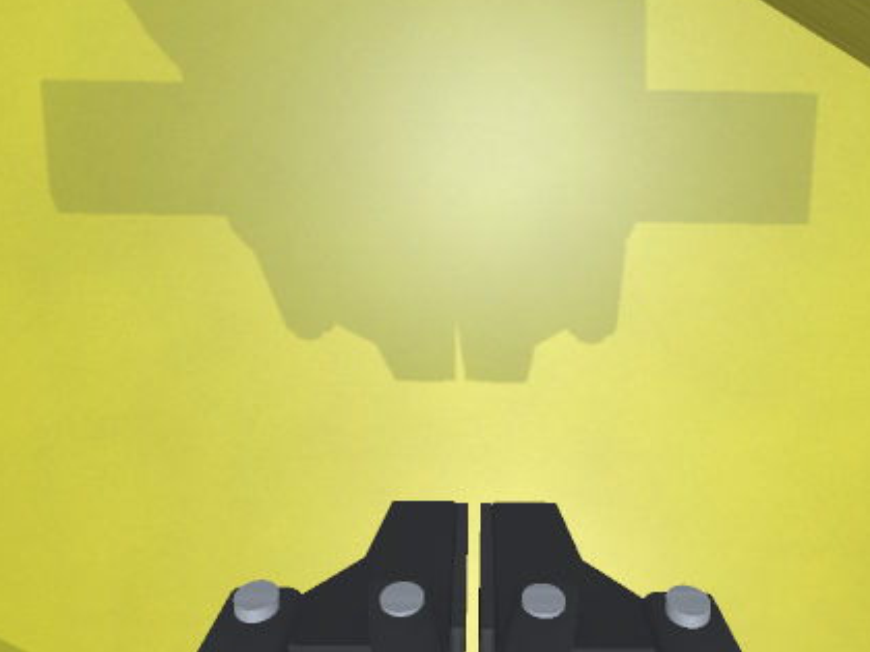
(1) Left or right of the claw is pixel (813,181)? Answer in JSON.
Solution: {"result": "right"}
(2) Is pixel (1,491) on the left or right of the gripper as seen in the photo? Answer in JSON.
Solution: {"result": "left"}
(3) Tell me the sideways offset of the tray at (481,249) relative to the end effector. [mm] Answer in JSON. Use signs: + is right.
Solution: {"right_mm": 1}
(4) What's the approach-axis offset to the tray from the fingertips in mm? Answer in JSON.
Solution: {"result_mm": 38}
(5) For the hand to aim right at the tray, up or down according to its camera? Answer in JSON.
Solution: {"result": "up"}
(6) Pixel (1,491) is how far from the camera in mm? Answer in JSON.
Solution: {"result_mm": 134}
